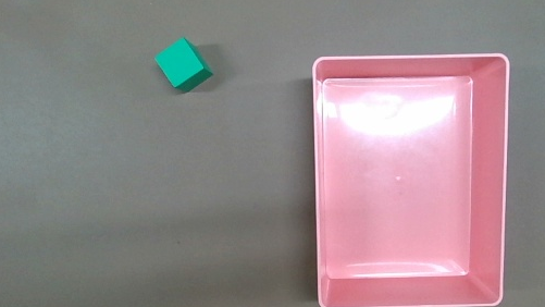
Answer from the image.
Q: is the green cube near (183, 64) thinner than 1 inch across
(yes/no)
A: No
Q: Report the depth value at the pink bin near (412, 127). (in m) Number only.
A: 0.618
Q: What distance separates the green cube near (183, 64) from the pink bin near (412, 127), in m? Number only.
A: 0.332
